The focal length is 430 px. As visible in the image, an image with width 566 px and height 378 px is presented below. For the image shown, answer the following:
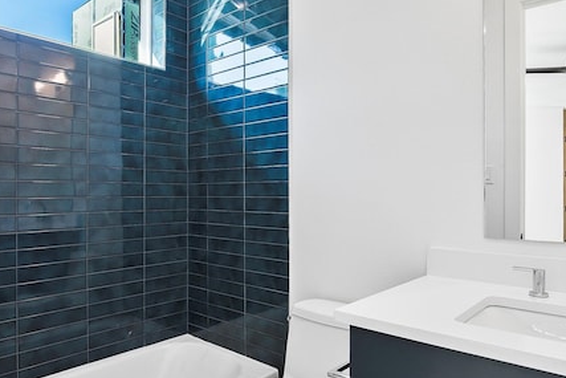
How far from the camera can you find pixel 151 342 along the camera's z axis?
2.35 metres

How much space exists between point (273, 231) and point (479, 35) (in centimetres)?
118

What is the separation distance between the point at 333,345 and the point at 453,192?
72 cm

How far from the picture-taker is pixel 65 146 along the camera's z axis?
6.62 ft

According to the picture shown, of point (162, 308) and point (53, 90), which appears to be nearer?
point (53, 90)

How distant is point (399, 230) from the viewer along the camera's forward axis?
1.63 m

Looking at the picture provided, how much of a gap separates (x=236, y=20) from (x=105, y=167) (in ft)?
3.31

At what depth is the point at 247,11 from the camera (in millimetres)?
2194

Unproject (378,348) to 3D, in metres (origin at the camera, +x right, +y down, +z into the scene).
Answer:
(0.23, 0.38, 1.00)

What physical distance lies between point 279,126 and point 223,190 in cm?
50

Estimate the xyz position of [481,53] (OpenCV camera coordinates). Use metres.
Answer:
(0.68, -0.46, 1.45)

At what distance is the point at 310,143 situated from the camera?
1.93 meters

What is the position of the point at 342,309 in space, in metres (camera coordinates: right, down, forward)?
(0.15, 0.31, 1.08)

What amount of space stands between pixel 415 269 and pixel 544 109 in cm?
70

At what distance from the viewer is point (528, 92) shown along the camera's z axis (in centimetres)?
140

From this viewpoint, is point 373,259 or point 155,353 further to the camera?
point 155,353

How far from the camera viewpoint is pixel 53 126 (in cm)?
198

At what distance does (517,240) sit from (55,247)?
191 cm

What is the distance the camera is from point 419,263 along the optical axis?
158 centimetres

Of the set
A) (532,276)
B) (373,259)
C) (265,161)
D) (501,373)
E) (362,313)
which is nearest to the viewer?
(501,373)

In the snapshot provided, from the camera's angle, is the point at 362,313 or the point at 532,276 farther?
the point at 532,276

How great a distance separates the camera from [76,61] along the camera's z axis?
6.76ft

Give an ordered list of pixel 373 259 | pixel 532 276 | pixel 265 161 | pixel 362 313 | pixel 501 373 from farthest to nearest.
1. pixel 265 161
2. pixel 373 259
3. pixel 532 276
4. pixel 362 313
5. pixel 501 373
